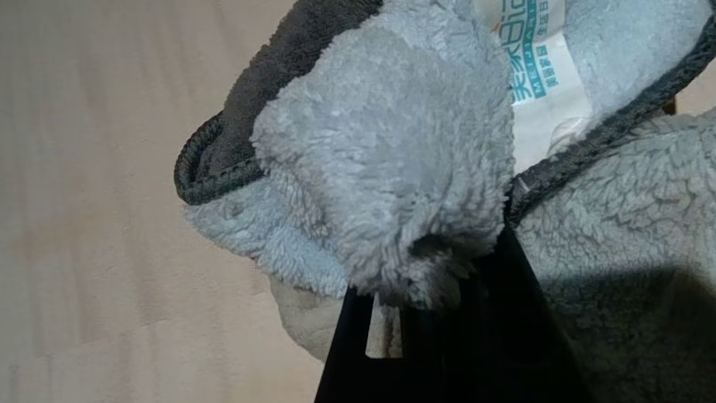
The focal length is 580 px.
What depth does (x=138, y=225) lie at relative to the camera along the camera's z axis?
6.39 inches

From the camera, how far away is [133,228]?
16.2 centimetres

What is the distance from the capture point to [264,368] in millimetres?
144

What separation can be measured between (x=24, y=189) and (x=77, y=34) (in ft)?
0.167

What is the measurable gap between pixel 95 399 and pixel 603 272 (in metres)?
0.131

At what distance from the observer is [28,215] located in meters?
0.173

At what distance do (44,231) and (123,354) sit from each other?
45mm

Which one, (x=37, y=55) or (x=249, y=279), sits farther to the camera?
(x=37, y=55)

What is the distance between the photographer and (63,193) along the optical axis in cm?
17.1

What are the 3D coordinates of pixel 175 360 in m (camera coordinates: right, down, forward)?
(-0.047, 0.041, 0.150)

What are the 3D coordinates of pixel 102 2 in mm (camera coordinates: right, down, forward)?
(-80, -63, 186)

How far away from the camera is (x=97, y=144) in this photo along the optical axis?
17.3 cm

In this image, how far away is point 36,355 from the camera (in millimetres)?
161

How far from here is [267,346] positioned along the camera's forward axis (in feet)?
0.475

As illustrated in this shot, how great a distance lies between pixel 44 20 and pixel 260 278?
0.116 m

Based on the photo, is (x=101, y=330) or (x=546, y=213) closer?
(x=546, y=213)

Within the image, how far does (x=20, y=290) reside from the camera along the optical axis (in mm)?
167

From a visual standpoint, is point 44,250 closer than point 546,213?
No

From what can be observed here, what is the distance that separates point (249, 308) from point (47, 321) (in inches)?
2.37

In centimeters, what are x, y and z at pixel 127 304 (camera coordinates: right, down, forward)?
(-6.2, 2.8, 15.7)

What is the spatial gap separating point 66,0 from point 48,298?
0.314 feet
